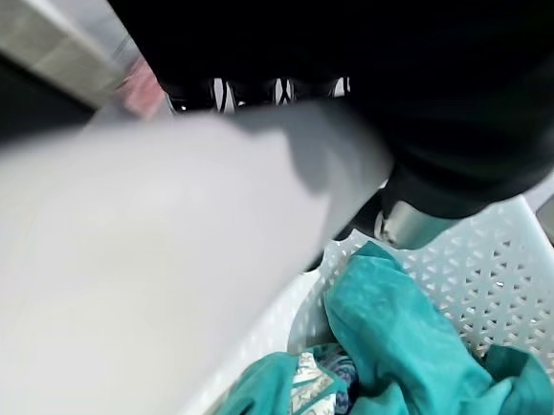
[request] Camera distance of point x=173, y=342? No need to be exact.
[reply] Roughly 2in.
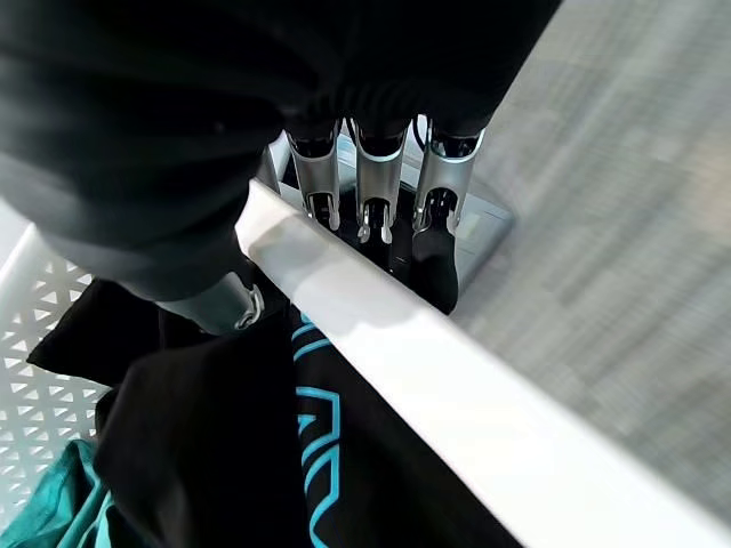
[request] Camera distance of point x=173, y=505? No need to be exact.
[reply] Roughly 4in.
